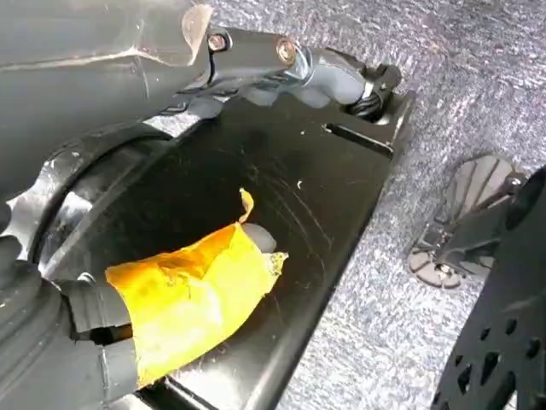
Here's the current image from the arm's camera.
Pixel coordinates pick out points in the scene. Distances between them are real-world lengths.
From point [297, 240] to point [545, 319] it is 10.3 centimetres.
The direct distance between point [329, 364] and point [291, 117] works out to 71.4 centimetres.
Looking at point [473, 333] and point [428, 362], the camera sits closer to point [473, 333].
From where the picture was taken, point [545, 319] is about 14.6 centimetres away.
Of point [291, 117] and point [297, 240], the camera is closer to point [297, 240].
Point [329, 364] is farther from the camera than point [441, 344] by 11.2 centimetres.
